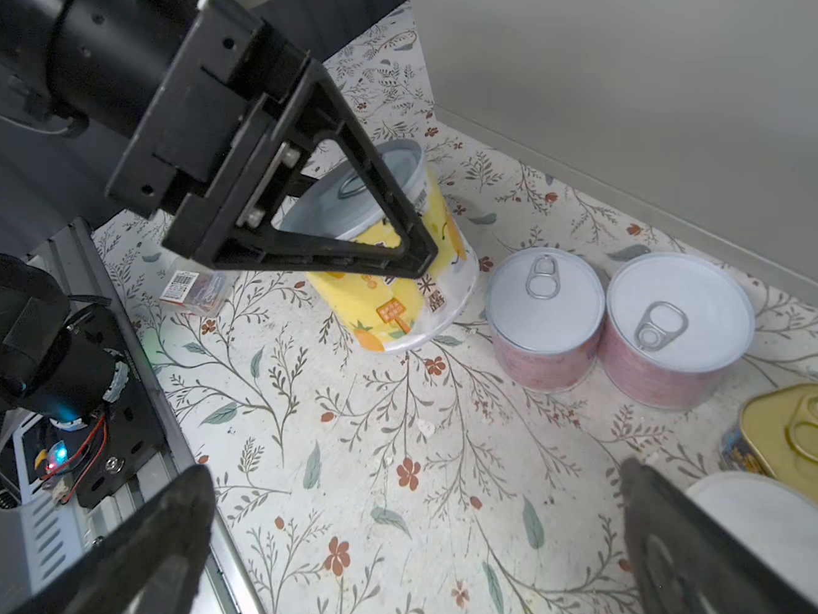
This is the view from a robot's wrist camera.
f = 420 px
how far forward along the gripper's pointing direction is the can at pixel 679,329 relative to the finger tips
[centimetres] Digits only.
=> 13.0
My fingers vs the gold tin at pixel 802,437: how far apart, left to right (centimetres)? Digits only. Count left as positive.
=> -19.1
lateral offset of the can at pixel 679,329 from the gripper fingers (centimetres)? Digits only. Use signs: + is left.
=> -15.0
Robot self-check: advance 4.1cm in gripper direction; still short of the gold tin at pixel 802,437? Return a boolean.
=> True
